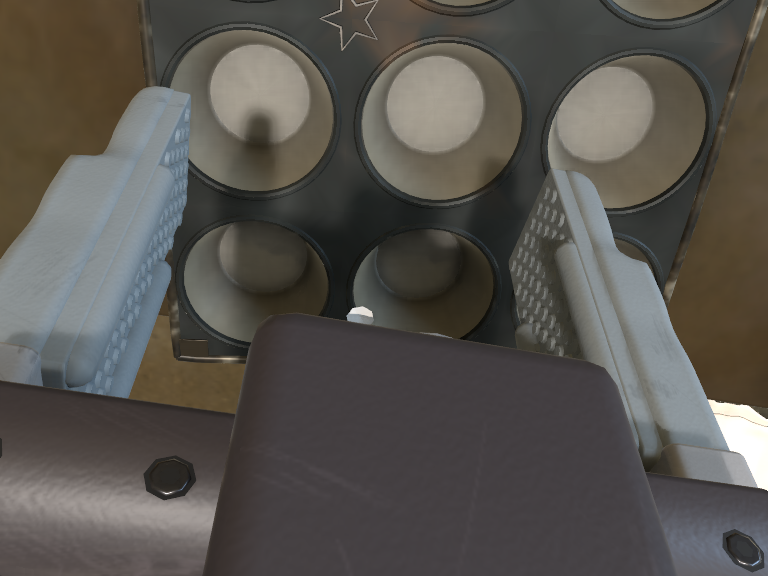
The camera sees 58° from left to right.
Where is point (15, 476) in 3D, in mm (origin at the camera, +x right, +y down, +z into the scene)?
(-34, 17, 64)

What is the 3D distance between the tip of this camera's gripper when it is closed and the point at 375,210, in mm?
111

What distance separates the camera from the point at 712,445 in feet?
0.328

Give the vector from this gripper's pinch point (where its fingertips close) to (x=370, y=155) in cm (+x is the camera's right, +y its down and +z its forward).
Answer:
(-0.1, -2.6, 10.3)

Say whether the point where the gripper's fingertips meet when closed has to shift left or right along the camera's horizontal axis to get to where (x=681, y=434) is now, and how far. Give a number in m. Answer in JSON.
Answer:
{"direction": "right", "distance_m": 0.047}

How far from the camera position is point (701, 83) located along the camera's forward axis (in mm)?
246

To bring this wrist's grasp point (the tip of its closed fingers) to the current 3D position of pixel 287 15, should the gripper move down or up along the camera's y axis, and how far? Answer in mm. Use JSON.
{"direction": "up", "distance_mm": 67}

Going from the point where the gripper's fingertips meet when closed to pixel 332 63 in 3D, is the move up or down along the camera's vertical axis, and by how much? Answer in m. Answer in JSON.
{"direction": "up", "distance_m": 0.054}

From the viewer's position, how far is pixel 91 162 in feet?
0.381

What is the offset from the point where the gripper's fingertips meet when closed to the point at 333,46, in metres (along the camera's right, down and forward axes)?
(-0.013, -0.059, 0.079)

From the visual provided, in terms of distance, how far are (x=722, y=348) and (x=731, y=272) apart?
0.044 metres

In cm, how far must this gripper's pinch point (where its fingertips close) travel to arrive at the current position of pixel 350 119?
10.0

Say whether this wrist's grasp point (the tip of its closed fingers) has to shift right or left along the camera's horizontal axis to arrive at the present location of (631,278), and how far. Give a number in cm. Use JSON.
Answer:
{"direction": "right", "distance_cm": 4.9}

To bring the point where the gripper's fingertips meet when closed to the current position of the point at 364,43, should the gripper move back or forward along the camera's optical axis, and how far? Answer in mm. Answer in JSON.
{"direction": "forward", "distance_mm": 79}

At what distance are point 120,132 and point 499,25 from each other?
0.496ft

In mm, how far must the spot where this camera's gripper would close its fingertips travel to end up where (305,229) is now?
117

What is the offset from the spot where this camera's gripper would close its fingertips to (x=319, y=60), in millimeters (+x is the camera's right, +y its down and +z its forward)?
(-18, -54, 81)

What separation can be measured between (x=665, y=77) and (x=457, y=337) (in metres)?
0.131

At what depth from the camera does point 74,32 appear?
0.258 metres

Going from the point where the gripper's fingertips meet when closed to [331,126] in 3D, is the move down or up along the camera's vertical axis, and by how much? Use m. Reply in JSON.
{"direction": "up", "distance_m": 0.035}
